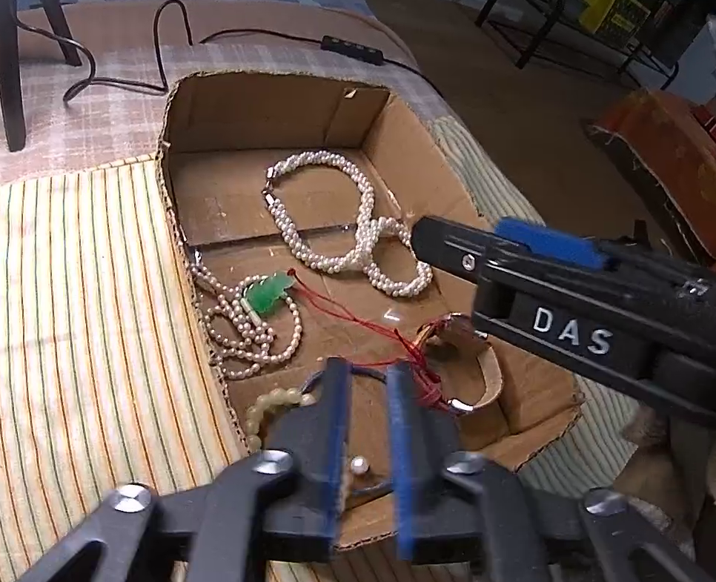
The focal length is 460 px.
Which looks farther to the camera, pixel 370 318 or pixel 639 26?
pixel 639 26

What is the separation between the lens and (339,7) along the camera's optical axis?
1.788ft

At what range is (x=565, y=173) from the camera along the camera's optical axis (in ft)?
4.02

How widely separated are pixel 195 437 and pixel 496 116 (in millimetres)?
1302

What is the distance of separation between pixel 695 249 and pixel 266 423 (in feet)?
5.20

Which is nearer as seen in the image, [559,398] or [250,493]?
[250,493]

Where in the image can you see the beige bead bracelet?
[275, 404]

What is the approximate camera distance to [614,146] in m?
1.40

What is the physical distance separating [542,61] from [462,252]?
79.09 inches

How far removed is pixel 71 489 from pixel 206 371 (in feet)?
0.31

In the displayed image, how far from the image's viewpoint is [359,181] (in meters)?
0.32

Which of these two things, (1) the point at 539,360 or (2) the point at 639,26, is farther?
(2) the point at 639,26

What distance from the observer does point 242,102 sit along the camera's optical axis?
0.27 meters

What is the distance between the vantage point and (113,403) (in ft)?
0.64

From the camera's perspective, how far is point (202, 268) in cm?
24.4

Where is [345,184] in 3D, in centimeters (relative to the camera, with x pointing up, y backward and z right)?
(7.5, -31.9, -0.9)

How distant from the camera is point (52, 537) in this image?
148 mm

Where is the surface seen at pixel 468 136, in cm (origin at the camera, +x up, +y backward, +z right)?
(14.9, -41.6, 10.7)
